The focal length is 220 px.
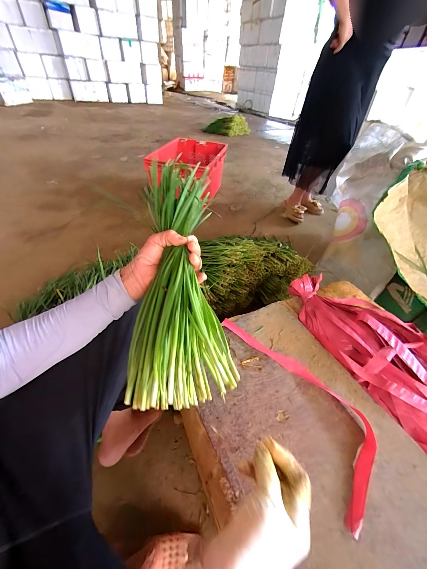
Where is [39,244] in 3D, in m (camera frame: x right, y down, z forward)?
(-0.882, -0.205, 1.097)

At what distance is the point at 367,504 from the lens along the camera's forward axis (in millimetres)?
309

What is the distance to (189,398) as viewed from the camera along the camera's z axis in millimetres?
250

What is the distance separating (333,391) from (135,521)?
1.681 ft

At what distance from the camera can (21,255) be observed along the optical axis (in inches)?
41.12

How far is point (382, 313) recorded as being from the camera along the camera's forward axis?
19.56 inches

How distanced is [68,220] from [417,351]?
5.298 ft

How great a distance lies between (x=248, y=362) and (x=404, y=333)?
1.140 feet

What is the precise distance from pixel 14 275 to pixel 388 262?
1.488 meters

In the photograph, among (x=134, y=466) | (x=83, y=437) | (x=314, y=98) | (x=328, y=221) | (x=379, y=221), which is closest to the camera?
(x=83, y=437)

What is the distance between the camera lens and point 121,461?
1.831 ft

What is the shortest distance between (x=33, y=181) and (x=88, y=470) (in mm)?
2013

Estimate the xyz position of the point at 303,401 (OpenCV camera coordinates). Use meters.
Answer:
(0.160, 0.206, 0.395)

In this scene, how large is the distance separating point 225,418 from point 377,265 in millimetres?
758

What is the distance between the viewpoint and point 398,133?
988 millimetres

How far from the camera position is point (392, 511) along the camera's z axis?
0.306 meters

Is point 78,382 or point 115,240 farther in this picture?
point 115,240

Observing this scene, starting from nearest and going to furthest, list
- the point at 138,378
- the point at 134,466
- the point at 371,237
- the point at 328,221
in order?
1. the point at 138,378
2. the point at 134,466
3. the point at 371,237
4. the point at 328,221

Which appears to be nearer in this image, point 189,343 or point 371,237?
point 189,343

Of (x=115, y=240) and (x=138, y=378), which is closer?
(x=138, y=378)

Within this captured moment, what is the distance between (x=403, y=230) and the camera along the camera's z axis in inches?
26.28

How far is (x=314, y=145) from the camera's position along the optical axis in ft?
4.199

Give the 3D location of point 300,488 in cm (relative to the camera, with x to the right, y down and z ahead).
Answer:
(8.4, 19.6, 21.5)
